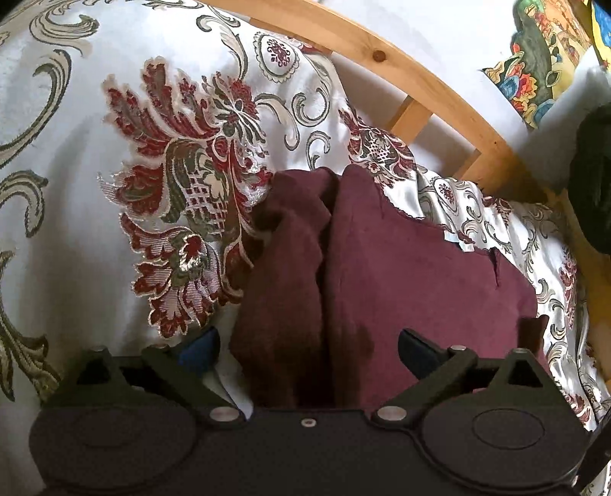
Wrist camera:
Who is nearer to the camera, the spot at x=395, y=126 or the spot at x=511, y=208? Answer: the spot at x=395, y=126
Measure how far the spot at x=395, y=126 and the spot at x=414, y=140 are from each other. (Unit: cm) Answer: ~7.0 cm
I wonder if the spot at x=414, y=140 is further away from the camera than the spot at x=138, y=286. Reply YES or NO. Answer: YES
